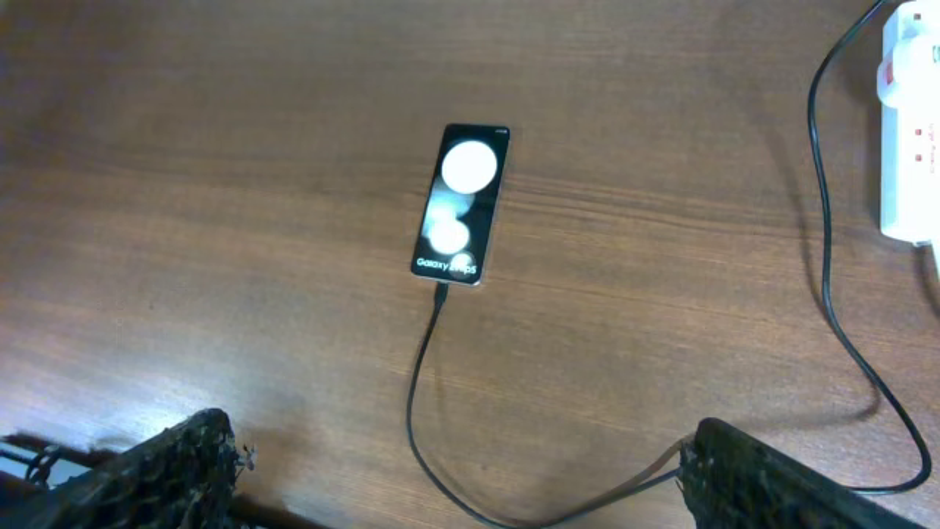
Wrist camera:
- Which side of the frame should the arm head for if it wants to avoid the white adapter: right or left?
- left
- If the picture were rotated 270 degrees clockwise, would the phone appear below or above the white adapter?
- below
- With y growing downward, would a filter keeping objects whose y is smaller than the y of the white adapter keep the phone?
- no
